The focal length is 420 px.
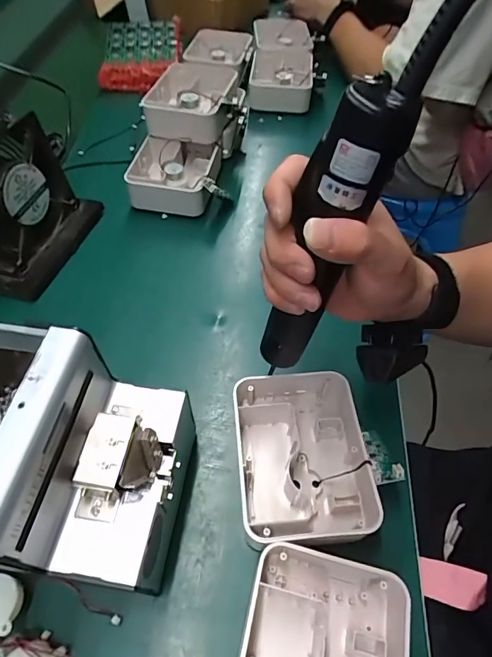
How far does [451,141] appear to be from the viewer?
0.76 metres

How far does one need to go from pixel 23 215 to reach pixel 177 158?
21.0cm

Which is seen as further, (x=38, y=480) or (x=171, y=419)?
(x=171, y=419)

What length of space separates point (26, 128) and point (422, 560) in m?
0.55

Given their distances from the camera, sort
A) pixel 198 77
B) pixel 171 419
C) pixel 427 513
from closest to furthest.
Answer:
pixel 171 419 < pixel 427 513 < pixel 198 77

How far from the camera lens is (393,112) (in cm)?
18.3

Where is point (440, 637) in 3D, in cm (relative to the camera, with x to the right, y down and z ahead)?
(16.4, 26.1, 35.2)

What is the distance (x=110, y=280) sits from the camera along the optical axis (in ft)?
1.69

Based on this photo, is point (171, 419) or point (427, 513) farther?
point (427, 513)

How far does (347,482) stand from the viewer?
13.12 inches

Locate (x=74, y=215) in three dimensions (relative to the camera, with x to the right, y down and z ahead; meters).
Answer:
(-0.206, -0.136, 0.500)

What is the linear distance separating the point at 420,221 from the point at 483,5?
458mm

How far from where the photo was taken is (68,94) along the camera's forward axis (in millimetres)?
623

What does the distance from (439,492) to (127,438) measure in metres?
0.33

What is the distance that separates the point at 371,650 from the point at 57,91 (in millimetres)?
758

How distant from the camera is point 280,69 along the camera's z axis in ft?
2.17

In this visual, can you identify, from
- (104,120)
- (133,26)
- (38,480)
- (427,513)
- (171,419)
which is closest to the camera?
(38,480)

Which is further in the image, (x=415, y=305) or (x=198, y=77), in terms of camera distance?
(x=198, y=77)

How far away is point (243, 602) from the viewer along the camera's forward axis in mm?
299

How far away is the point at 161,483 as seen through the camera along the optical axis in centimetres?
27.3

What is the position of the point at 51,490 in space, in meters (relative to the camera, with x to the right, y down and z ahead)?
(-0.118, 0.098, 0.253)

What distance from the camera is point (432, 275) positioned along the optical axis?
290 mm

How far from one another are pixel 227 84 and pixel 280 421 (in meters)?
0.48
